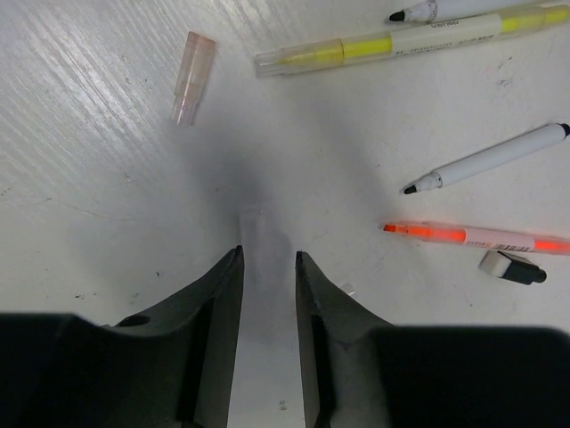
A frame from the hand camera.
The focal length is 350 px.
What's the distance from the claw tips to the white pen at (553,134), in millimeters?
roughly 153 mm
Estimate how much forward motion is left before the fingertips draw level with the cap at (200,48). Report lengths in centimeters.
roughly 4.9 cm
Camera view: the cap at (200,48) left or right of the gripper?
left
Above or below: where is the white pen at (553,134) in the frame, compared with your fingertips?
above
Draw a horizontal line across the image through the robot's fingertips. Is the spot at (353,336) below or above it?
below
